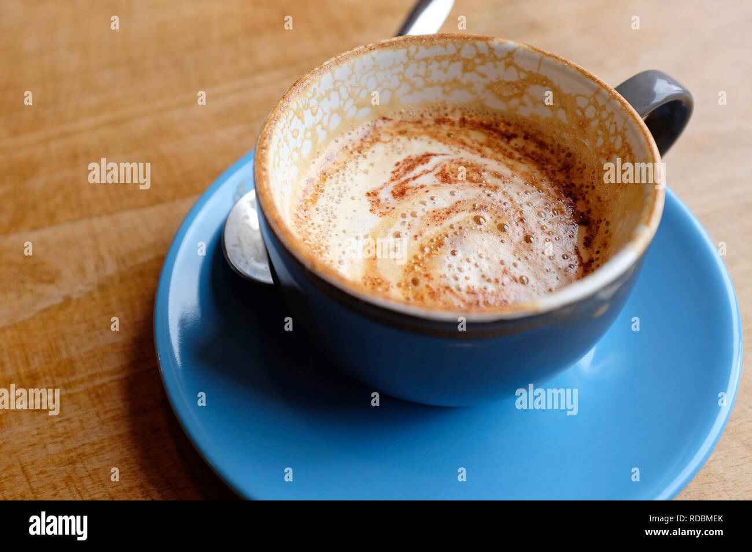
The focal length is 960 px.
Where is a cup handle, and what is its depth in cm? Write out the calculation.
Location: (659, 105)
Opposite edges: (638, 73), (679, 134)
Apparent size = sqrt((679 - 638)^2 + (134 - 73)^2) = 73 px
Actual size: about 2.0 cm
Depth = focal length * actual size / apparent size = 960 * 2.0 / 73 = 26.3 cm
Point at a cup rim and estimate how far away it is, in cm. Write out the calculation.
Location: (431, 313)
Opposite edges: (256, 163), (651, 241)
Apparent size = sqrt((651 - 256)^2 + (241 - 163)^2) = 403 px
Actual size: about 9.2 cm
Depth = focal length * actual size / apparent size = 960 * 9.2 / 403 = 21.9 cm
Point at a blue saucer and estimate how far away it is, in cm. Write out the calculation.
Location: (425, 441)
Opposite edges: (163, 378), (732, 396)
Apparent size = sqrt((732 - 163)^2 + (396 - 378)^2) = 569 px
Actual size: about 14.8 cm
Depth = focal length * actual size / apparent size = 960 * 14.8 / 569 = 25.0 cm
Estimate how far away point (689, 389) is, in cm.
25.0
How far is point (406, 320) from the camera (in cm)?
21.2
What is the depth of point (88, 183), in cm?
33.7
